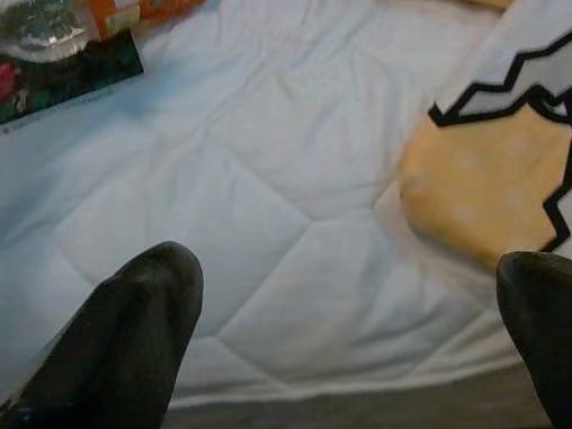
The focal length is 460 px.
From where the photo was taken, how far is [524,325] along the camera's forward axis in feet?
0.29

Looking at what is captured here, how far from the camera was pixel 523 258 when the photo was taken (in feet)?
0.31

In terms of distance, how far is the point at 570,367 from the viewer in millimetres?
75

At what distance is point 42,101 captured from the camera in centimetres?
33.0

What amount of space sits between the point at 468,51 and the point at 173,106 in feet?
0.64

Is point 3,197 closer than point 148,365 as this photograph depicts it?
No

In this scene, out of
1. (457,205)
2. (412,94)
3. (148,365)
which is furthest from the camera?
(412,94)

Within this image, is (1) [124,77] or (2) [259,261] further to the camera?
(1) [124,77]

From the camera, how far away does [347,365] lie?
262mm

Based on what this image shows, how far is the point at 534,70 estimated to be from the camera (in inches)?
9.17

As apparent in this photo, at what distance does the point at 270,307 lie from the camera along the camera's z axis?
10.12 inches

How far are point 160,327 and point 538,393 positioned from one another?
0.238 ft

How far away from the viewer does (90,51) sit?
0.35m

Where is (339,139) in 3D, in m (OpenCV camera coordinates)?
(0.032, -0.045, 0.271)

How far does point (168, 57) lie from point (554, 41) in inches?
10.06

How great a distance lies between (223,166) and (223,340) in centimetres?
10.3

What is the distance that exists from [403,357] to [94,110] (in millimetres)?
260

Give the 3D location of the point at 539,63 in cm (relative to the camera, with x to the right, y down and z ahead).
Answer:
(13.4, -8.0, 23.3)

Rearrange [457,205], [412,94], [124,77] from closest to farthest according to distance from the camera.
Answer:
[457,205] < [412,94] < [124,77]

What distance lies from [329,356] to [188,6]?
0.958 ft

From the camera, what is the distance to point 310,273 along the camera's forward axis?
25.4 centimetres

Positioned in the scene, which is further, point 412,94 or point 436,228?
point 412,94

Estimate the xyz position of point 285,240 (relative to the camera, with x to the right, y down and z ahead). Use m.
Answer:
(-0.001, 0.015, 0.258)
